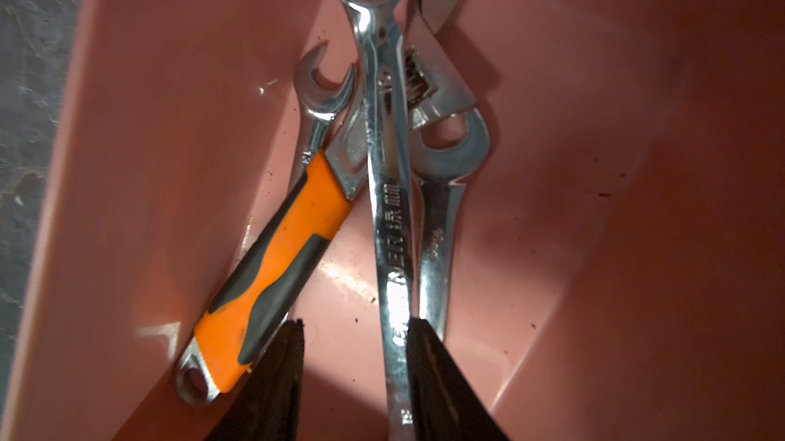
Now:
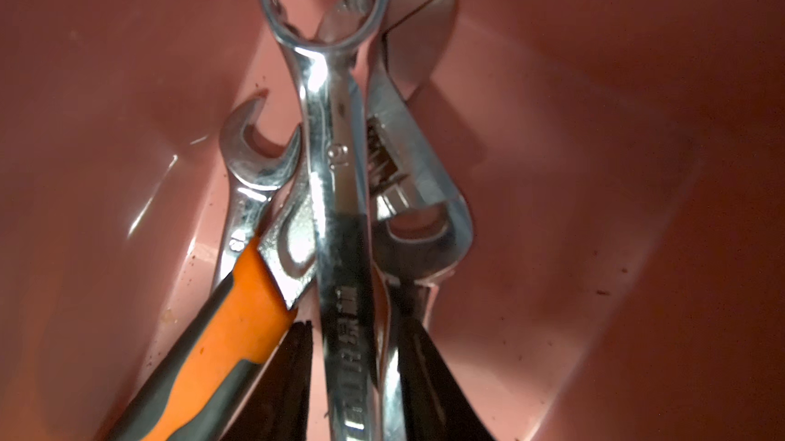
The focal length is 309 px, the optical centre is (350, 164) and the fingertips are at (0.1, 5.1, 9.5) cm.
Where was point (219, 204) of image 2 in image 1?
[291, 131]
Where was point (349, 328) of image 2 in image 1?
[394, 217]
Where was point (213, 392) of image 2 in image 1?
[293, 259]
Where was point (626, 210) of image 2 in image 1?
[622, 123]
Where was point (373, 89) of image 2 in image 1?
[411, 28]
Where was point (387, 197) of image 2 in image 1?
[422, 108]
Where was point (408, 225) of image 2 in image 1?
[437, 137]
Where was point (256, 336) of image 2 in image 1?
[324, 217]
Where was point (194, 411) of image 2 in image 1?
[279, 273]
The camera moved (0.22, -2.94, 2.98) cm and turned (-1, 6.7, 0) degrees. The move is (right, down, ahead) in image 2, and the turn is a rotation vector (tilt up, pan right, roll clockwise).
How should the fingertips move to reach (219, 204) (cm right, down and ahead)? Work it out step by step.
In image 1: (291, 131)
Lens distortion: small
With the camera's turn undone = (291, 131) rotated by (1, -6.7, 0) degrees = (252, 124)
Parallax in y = 124 − 204 = -80 px
Pixels from centre = 124 − 164 = -40 px
Depth = (focal length × move down − pixels from centre × move ahead) / parallax = (309 × (-2.94) − (-40) × 2.98) / (-80) = (-908.46 − (-119.2)) / (-80) = -789.26 / (-80) = 9.9 cm
Right of the camera = (x − centre x) × depth / focal length = (219 − 350) × 9.9 / 309 = -4.2 cm
Down from the camera = (y − centre y) × depth / focal length = (204 − 164) × 9.9 / 309 = 1.3 cm
From the fingertips = (right, down, depth) − fingertips = (-4.2, 1.3, 9.9) − (0.1, 5.1, 9.5) = (-4.3, -3.8, 0.4) cm
If I closed now, would that point be between the fingertips? no
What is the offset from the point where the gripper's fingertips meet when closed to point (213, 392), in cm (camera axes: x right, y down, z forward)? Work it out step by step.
In image 1: (293, 259)
Lens distortion: small
With the camera's turn undone = (293, 259) rotated by (1, -6.7, 0) degrees = (255, 256)
Parallax in y = 256 − 392 = -136 px
Pixels from centre = 256 − 164 = 92 px
Depth = (focal length × move down − pixels from centre × move ahead) / parallax = (309 × (-2.94) − 92 × 2.98) / (-136) = (-908.46 − 274.16) / (-136) = -1182.62 / (-136) = 8.7 cm
Right of the camera ≈ -3.9 cm
Down from the camera ≈ 6.0 cm
From the fingertips = (right, down, depth) − fingertips = (-3.9, 6.0, 8.7) − (0.1, 5.1, 9.5) = (-4.0, 0.9, -0.8) cm
If I closed now, would that point be between the fingertips? maybe
